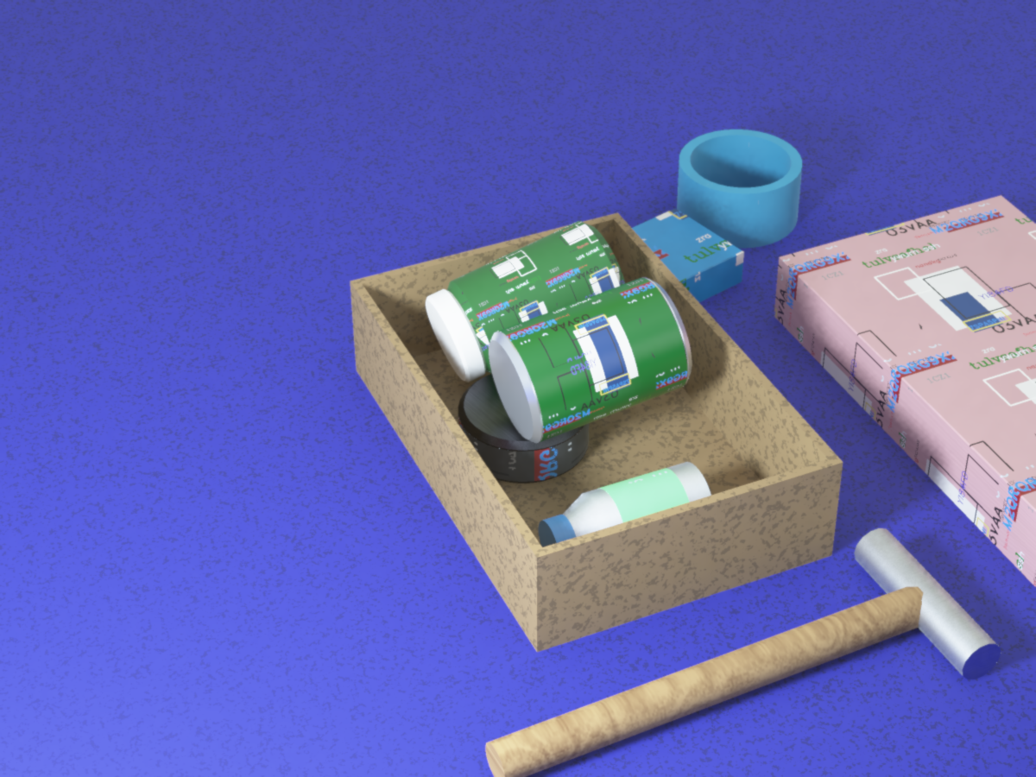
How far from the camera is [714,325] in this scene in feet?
4.323

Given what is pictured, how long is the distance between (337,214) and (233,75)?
0.243 m

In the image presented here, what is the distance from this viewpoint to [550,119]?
1.674 meters

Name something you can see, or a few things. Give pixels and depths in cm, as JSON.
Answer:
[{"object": "hammer", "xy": [764, 663], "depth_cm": 115.0}, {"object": "can", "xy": [590, 359], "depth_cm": 124.2}]

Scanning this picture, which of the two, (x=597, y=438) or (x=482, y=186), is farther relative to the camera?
(x=482, y=186)

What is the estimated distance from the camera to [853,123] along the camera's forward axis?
1.666m

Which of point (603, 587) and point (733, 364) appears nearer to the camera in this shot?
point (603, 587)

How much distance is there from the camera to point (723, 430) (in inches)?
52.76

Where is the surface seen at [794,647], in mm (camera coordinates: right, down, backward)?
(158, 147, -1158)

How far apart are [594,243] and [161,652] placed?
0.388 metres

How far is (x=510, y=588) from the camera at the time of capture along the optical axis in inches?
47.45

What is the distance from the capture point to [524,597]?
46.65 inches

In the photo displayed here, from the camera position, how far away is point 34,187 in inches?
62.86

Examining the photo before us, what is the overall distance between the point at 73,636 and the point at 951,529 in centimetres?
54.2

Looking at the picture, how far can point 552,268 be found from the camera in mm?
1329

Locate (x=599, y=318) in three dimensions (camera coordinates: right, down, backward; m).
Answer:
(0.050, -0.043, -1.253)

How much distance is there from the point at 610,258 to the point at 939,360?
0.224m

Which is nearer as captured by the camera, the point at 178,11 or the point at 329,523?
the point at 329,523
